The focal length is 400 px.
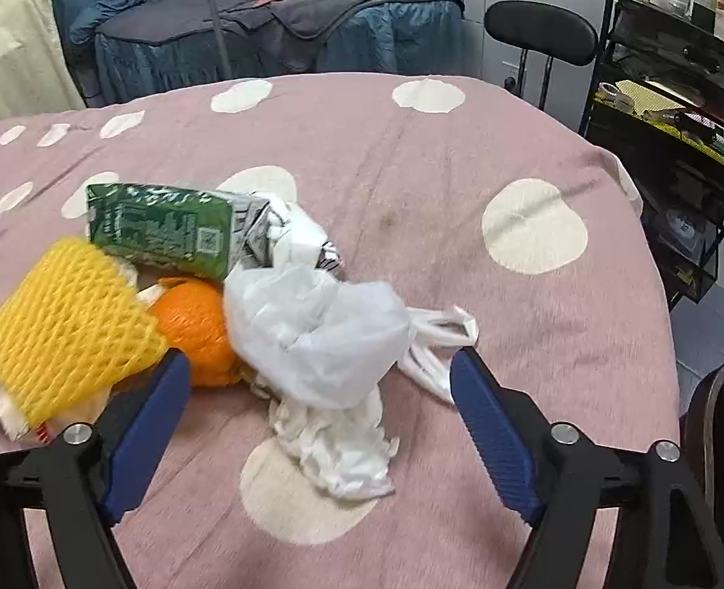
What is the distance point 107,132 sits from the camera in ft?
1.348

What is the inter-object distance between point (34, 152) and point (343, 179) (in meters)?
0.549

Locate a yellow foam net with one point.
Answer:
(68,328)

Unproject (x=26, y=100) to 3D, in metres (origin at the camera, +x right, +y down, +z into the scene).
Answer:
(-1.149, -0.641, 0.883)

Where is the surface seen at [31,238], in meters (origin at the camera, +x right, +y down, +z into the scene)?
(-0.316, -0.045, 0.284)

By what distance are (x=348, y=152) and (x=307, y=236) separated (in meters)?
0.098

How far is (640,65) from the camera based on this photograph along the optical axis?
453 mm

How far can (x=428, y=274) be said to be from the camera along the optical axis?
0.224 metres

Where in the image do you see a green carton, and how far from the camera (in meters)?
[162,228], 0.194 meters

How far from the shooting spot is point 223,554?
135 millimetres

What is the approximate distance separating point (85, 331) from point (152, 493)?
8.0 centimetres

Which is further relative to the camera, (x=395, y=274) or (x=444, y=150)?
(x=444, y=150)

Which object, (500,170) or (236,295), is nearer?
(236,295)

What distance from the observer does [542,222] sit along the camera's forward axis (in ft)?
0.713

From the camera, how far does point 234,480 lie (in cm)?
17.1

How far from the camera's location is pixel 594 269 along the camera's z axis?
0.645ft

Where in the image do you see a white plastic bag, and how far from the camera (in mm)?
[321, 331], 152 mm

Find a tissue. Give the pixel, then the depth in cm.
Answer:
(343, 445), 16.3 cm

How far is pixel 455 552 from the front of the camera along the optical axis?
0.421 ft

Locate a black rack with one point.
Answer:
[697, 104]

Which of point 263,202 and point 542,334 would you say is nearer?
point 542,334

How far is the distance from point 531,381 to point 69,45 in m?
2.219
